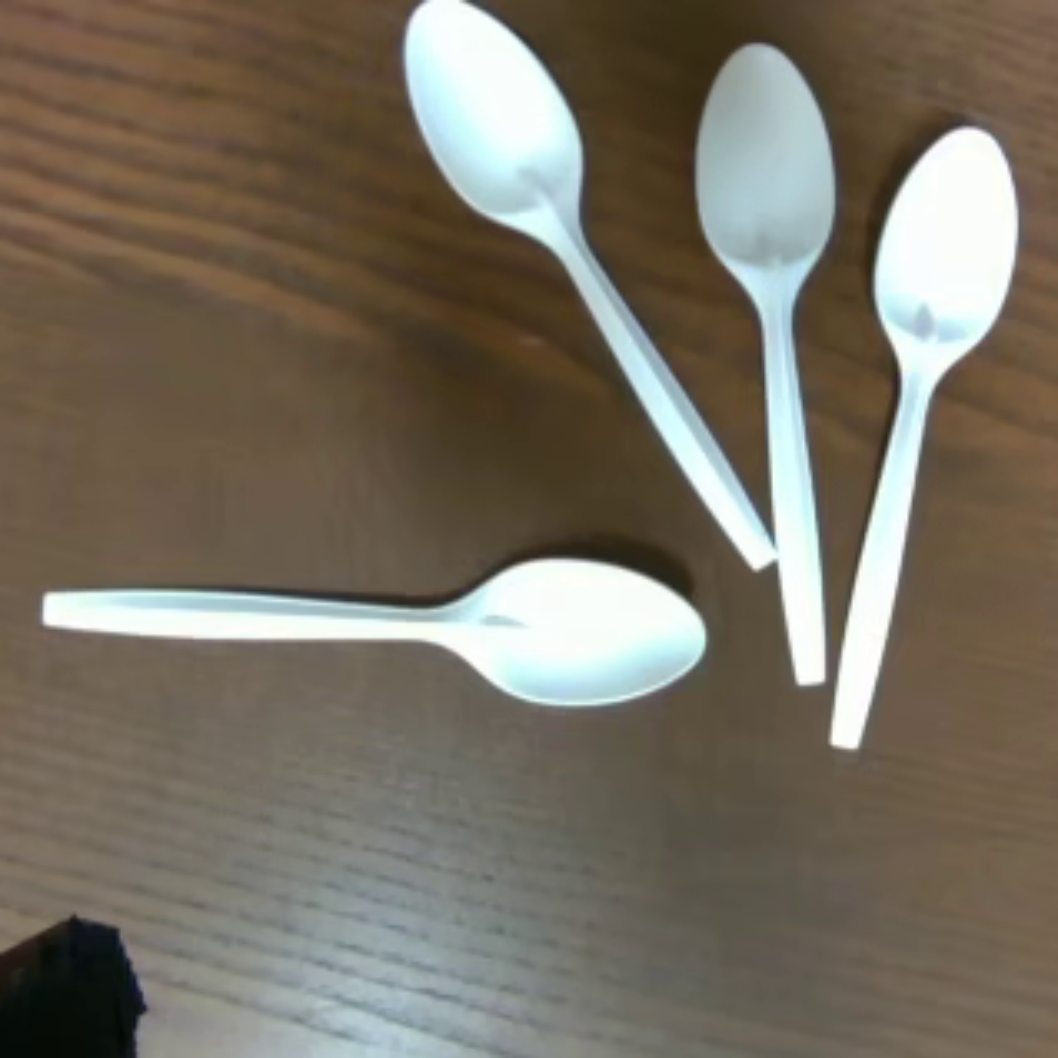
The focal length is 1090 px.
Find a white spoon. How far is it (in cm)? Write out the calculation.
Position in the image: (577, 633)
Opposite edges: (118, 632), (703, 632)
Apparent span = 703 − 118 = 585 px
Physical span ≈ 15.1 cm
Depth = focal length × physical span / apparent span = 1090 × 15.1 / 585 = 28.1 cm
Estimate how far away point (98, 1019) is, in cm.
9.1
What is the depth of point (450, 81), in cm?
27.8
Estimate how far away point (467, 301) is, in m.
0.288
